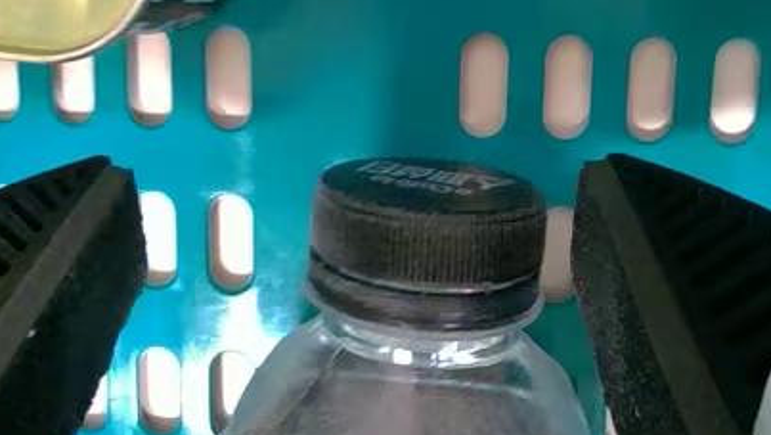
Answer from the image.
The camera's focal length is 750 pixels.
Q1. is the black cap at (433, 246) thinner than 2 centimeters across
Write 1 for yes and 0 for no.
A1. 0

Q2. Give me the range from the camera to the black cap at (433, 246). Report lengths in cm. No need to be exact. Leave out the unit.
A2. 11

